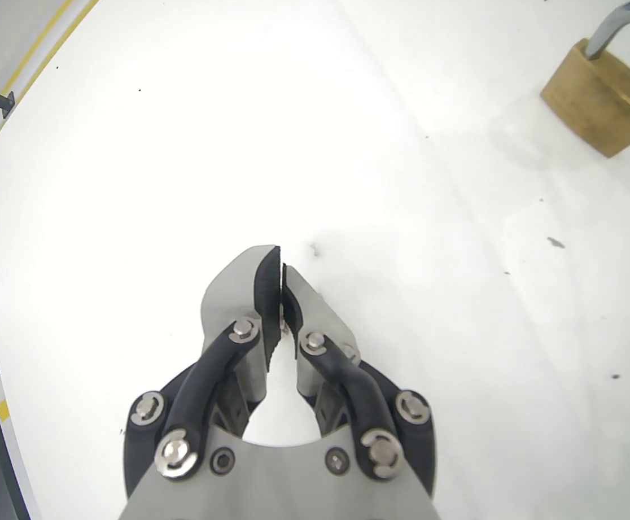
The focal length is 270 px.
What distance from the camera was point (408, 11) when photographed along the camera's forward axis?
0.532 ft

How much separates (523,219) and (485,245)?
21 mm

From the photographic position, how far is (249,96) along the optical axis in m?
0.18

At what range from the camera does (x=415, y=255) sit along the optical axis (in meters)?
0.15

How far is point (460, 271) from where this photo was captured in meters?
0.14

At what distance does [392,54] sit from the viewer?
16.2cm

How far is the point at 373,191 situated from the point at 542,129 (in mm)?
86

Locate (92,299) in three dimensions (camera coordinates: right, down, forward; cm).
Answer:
(-18.8, 3.3, 20.6)

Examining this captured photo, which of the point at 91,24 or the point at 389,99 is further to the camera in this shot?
the point at 91,24

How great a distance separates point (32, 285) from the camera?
0.23 meters

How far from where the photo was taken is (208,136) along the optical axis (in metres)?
0.19

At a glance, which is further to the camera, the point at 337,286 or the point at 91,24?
the point at 91,24

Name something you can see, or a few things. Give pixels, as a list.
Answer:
- brass padlock (596, 105)

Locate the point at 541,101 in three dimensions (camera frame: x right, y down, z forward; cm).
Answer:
(11.4, -7.9, 13.9)

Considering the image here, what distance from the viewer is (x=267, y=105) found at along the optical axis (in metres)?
0.18

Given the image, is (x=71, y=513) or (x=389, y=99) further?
(x=71, y=513)

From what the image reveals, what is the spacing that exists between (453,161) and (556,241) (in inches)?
2.41

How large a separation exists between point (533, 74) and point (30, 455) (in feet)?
1.64
